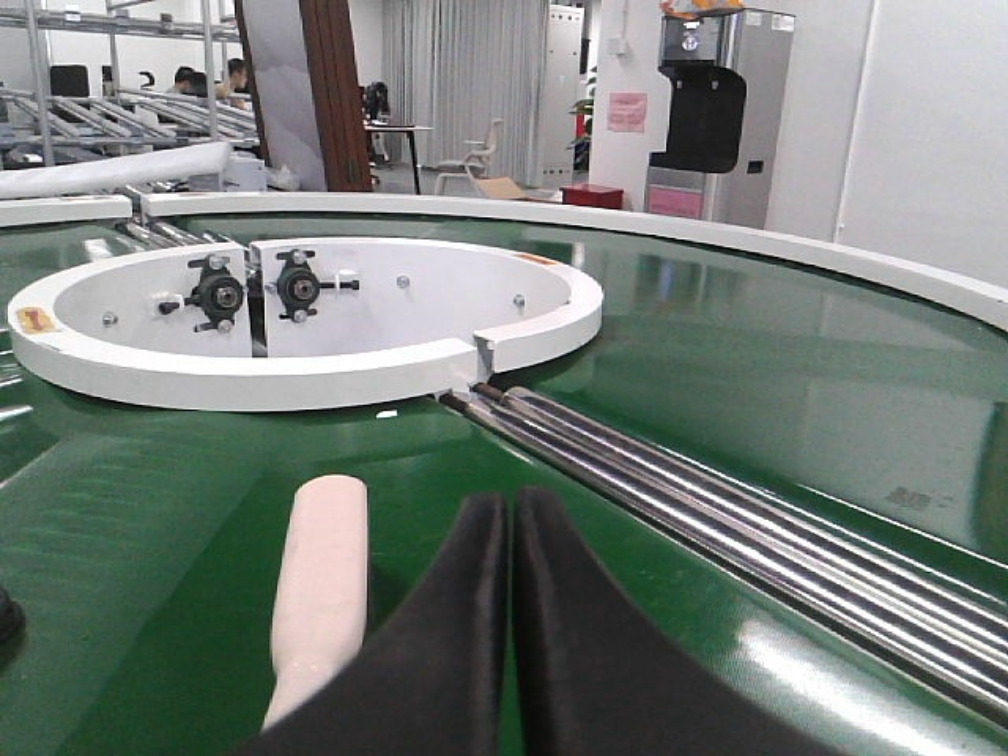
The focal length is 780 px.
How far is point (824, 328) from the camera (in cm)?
95.4
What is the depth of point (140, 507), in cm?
48.9
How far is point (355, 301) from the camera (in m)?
1.170
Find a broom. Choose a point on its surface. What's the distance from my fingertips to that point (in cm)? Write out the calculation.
Where the fingertips would meet: pixel (506, 546), depth ~ 12.0 cm
Broom: pixel (323, 591), depth ~ 32.2 cm
Forward = object depth - fingertip depth = 32.2 - 12.0 = 20.2 cm
Right of the fingertips ~ -7.5 cm
Down from the fingertips ~ 6.9 cm
Distance = sqrt(forward**2 + right**2 + down**2) = sqrt(20.2**2 + (-7.5)**2 + 6.9**2) = 22.6 cm
